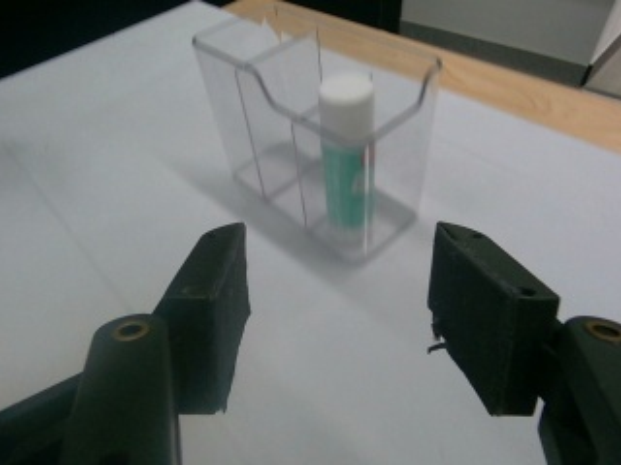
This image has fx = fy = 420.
Question: The spot at column 555, row 260 and the spot at column 14, row 155: how much farther off is the second one?
[A] 115 mm
[B] 259 mm
[C] 172 mm
[D] 77 mm
Answer: A

Question: how far away is the spot at column 524, row 202 from the camera in this shot
[A] 268 mm
[B] 79 mm
[C] 146 mm
Answer: A

Question: Pick the nearer of the spot at column 371, row 101 and the spot at column 587, row 103.
[A] the spot at column 371, row 101
[B] the spot at column 587, row 103
Answer: A

Question: How far away does the spot at column 22, row 138 sit from the point where this was shot?
[A] 724 mm
[B] 369 mm
Answer: B

Question: Roughly how far is the spot at column 371, row 101 from the spot at column 14, row 155 in the actual scene?
[A] 311 mm
[B] 639 mm
[C] 74 mm
[D] 152 mm
Answer: A

Question: Please report the distance between the lens and the spot at column 519, row 128.
[A] 657 mm
[B] 317 mm
[C] 2822 mm
[D] 1361 mm
Answer: B

Question: The spot at column 22, row 138 is how far from the spot at column 519, row 128?
[A] 417 mm
[B] 702 mm
Answer: A

